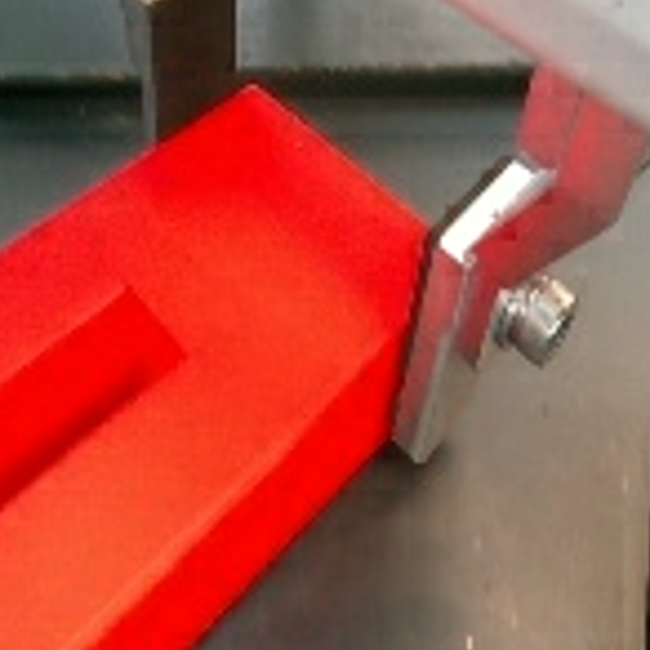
more distant: the surface at (643, 367) or the surface at (322, 42):
the surface at (322, 42)
depth order the surface at (362, 140) vs the surface at (153, 64) - farther:
the surface at (362, 140)
the surface at (224, 621) / the surface at (643, 367) distance:
10.4 cm
closer one (the surface at (233, 251), the surface at (389, 180)):
the surface at (233, 251)
the surface at (224, 621) depth:
11.9 cm
